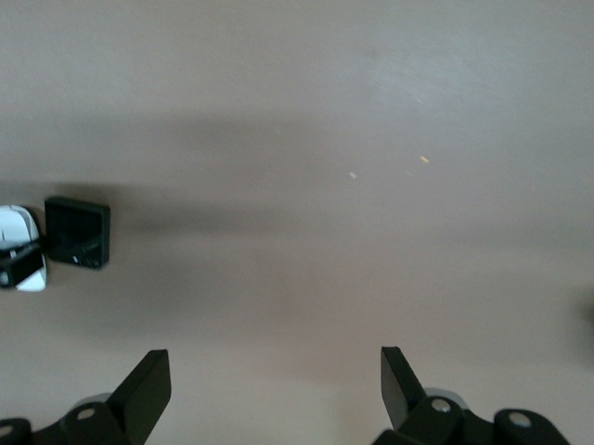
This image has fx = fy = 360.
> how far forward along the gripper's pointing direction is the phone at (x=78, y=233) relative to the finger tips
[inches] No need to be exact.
11in more.
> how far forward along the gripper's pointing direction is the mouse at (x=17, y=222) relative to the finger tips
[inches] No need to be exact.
11in more.
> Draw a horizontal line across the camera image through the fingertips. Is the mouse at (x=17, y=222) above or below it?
The mouse at (x=17, y=222) appears above the fingertips in the camera image.
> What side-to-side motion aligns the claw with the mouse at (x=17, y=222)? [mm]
Roughly 325mm left for the mouse at (x=17, y=222).
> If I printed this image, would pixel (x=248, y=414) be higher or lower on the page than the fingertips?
In the image, pixel (x=248, y=414) appears lower than the fingertips.
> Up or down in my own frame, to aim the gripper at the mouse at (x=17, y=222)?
Shift up.
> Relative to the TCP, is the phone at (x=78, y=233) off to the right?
no
